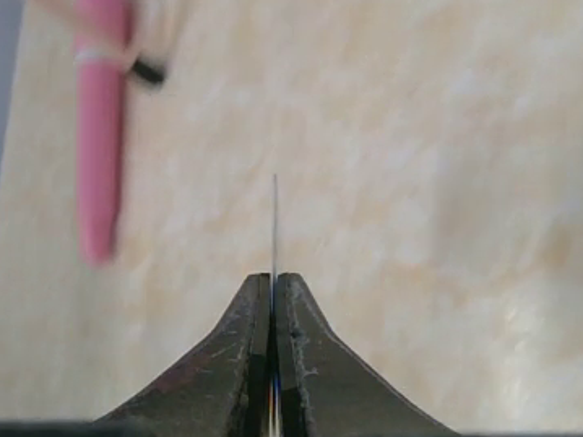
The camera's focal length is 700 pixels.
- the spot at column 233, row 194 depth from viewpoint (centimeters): 46.7
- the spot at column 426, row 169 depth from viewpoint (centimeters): 35.2
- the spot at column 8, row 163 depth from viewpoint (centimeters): 78.2
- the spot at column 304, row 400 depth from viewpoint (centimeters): 8.3
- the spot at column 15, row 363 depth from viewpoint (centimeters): 70.6
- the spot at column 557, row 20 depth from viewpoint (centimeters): 30.5
